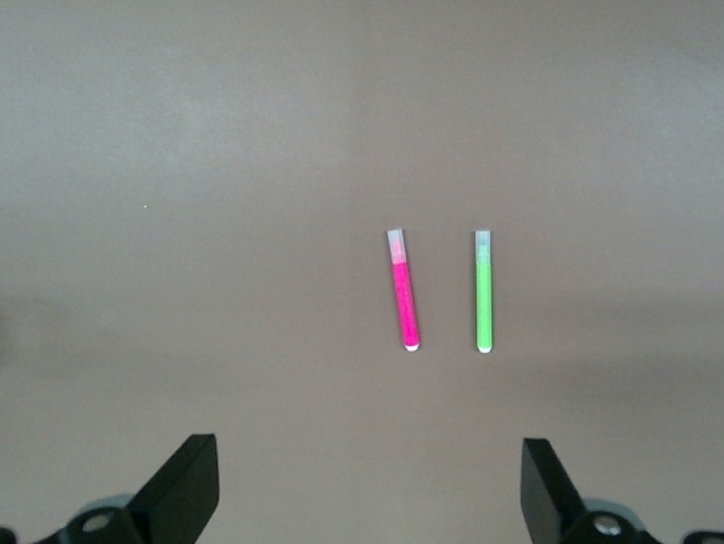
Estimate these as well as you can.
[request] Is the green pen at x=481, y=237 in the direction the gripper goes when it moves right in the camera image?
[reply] yes
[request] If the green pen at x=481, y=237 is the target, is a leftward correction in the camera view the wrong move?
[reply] yes
